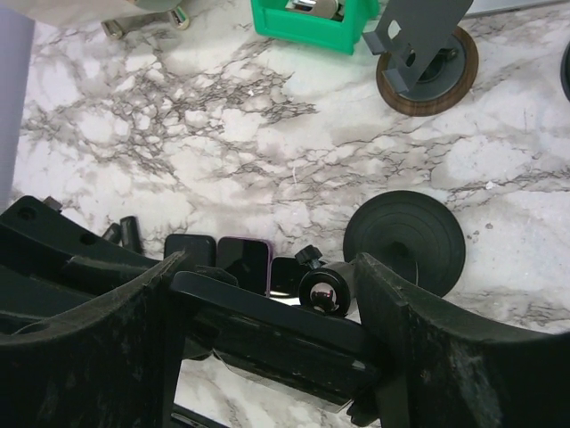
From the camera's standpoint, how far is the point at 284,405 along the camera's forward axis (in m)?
0.382

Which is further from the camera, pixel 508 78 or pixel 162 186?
pixel 162 186

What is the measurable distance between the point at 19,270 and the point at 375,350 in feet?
0.543

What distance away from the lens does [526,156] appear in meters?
0.306

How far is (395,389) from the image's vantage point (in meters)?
0.097

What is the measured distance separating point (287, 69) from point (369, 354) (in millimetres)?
371

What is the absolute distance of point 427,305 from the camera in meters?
0.088

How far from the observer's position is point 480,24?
1.071 feet

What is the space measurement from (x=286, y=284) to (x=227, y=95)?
243 millimetres

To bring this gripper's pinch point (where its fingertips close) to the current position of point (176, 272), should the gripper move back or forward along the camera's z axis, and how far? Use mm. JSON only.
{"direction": "back", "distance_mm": 27}

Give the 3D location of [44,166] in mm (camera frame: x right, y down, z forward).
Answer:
(-404, -83, 573)

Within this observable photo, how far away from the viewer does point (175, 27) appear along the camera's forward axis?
1.517 ft

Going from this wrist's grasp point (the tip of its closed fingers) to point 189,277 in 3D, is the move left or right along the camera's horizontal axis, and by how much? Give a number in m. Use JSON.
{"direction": "left", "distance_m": 0.026}

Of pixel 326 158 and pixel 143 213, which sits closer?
pixel 326 158

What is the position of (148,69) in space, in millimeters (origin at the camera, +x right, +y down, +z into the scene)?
(-198, -208, 492)

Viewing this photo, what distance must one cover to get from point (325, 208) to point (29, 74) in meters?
0.594

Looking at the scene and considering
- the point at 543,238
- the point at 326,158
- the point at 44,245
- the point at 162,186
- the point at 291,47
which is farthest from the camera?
the point at 162,186

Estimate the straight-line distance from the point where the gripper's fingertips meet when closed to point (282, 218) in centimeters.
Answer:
24.7

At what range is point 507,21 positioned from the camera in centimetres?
31.8

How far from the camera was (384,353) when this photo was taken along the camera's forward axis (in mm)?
103

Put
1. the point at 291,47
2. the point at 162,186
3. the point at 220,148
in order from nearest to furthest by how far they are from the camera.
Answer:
the point at 291,47 → the point at 220,148 → the point at 162,186

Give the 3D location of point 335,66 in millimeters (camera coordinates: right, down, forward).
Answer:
(52, -164, 381)

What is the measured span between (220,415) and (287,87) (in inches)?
15.49

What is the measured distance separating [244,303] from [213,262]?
0.326m

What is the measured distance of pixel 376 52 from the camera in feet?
0.996

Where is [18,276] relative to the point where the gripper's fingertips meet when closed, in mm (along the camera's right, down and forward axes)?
(-116, 8, 6)

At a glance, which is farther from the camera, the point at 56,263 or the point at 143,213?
the point at 143,213
